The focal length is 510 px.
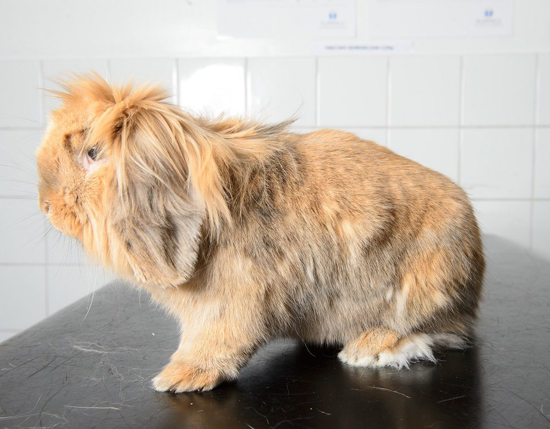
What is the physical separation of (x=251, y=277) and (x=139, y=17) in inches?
68.5

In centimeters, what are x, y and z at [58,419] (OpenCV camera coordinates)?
(-27, 26, 65)

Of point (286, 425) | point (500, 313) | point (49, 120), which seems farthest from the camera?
point (500, 313)

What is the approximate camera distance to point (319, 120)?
2.15m

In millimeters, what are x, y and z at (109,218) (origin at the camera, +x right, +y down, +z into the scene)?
(-230, 6, 713)

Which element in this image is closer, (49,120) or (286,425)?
(286,425)

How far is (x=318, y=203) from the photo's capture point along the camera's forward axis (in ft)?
2.52

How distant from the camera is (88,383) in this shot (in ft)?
2.53

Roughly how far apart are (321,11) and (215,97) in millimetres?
555

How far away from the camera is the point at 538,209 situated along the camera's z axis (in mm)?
2160

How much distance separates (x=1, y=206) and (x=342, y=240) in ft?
6.40

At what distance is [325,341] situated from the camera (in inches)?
35.1

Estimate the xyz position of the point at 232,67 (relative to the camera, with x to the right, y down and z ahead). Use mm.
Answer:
(-177, -611, 2139)

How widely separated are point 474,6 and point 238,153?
1.70m

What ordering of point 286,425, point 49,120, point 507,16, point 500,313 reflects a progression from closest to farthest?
1. point 286,425
2. point 49,120
3. point 500,313
4. point 507,16

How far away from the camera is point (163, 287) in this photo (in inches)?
28.8

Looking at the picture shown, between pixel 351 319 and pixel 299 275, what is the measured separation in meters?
0.13

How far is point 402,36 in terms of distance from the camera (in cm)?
208

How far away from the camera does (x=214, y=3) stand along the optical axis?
2109 mm

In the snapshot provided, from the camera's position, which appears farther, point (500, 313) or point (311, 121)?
point (311, 121)

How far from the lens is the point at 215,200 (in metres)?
0.70

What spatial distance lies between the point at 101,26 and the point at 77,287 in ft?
3.69

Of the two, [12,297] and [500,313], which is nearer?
[500,313]
